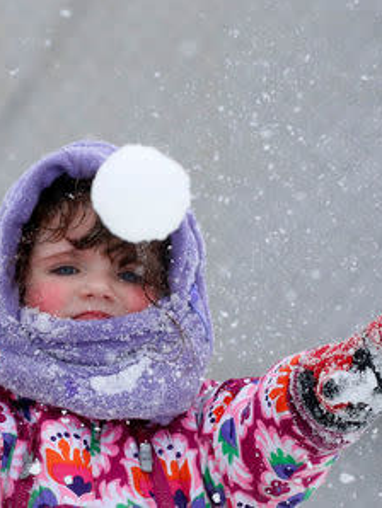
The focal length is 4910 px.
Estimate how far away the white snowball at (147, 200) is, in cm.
364.6
